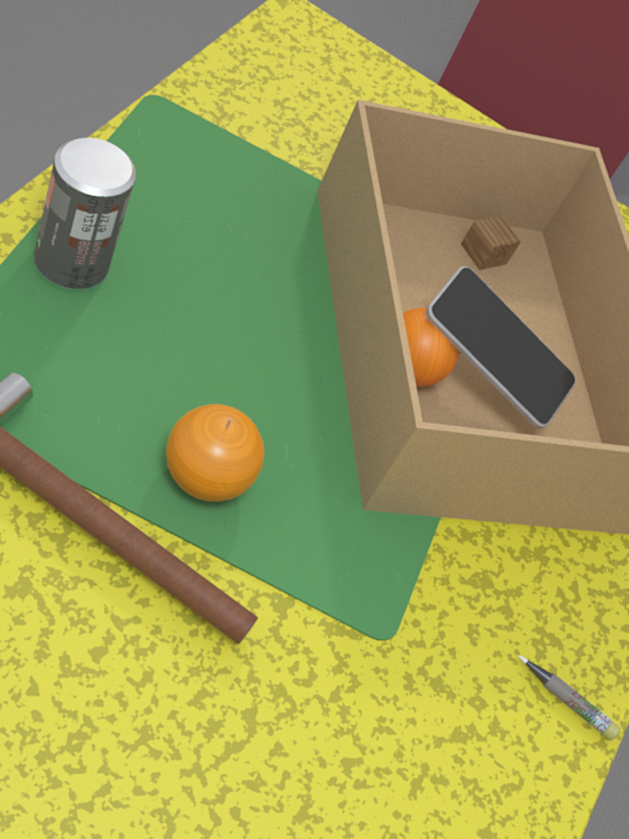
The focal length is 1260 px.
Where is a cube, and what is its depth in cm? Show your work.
Location: (490, 242)
Edge pixels: (470, 257), (510, 227)
Size in pixels = sqrt((510 - 470)^2 + (257 - 227)^2) = 50 px
True size ≈ 5.0 cm
Depth = focal length * true size / size in pixels = 1260 * 5.0 / 50 = 126.0 cm
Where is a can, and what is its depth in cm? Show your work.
Location: (83, 212)
Edge pixels: (65, 287), (101, 140)
Size in pixels = sqrt((101 - 65)^2 + (287 - 140)^2) = 151 px
True size ≈ 13.1 cm
Depth = focal length * true size / size in pixels = 1260 * 13.1 / 151 = 109.3 cm
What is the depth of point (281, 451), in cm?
106.4
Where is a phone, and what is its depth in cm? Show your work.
Location: (501, 346)
Edge pixels: (443, 287), (560, 406)
Size in pixels = sqrt((560 - 443)^2 + (406 - 287)^2) = 167 px
True size ≈ 15.1 cm
Depth = focal length * true size / size in pixels = 1260 * 15.1 / 167 = 113.9 cm
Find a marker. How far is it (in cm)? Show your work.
Location: (574, 700)
Edge pixels: (519, 656), (617, 735)
Size in pixels = sqrt((617 - 519)^2 + (735 - 656)^2) = 126 px
True size ≈ 9.7 cm
Depth = focal length * true size / size in pixels = 1260 * 9.7 / 126 = 97.0 cm
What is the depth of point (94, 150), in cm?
102.8
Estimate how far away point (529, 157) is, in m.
1.260
